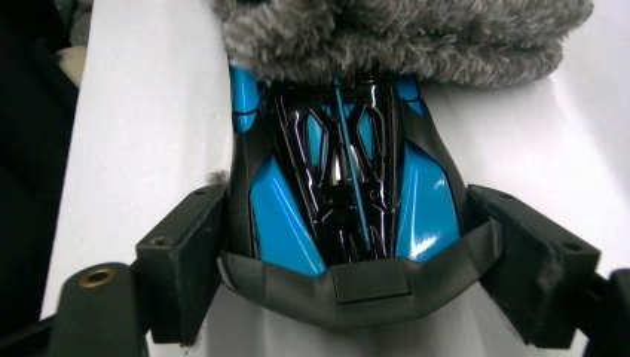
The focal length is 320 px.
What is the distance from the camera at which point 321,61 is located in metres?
0.083

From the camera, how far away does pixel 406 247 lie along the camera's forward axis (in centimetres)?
7.3

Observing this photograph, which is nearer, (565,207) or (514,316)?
(514,316)

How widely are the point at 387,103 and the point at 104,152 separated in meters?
0.102

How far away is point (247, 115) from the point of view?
8.6 cm

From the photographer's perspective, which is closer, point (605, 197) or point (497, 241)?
point (497, 241)

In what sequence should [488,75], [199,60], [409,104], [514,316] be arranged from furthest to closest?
[199,60], [488,75], [409,104], [514,316]

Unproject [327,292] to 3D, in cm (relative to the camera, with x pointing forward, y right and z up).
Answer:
(6.2, 0.3, -2.2)

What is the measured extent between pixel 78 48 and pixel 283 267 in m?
0.297

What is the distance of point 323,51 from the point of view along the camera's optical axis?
8.9 cm

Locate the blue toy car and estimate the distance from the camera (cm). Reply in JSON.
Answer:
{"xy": [345, 194], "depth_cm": 7.6}

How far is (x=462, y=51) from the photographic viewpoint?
106mm

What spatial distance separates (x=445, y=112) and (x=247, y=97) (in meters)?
0.084

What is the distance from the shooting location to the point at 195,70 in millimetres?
135

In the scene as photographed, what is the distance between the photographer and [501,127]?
130 mm

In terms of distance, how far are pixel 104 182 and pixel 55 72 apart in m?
0.186

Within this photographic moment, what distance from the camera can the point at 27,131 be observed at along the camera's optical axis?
7.55 inches

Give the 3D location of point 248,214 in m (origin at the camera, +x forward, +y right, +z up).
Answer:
(0.074, -0.015, -0.008)
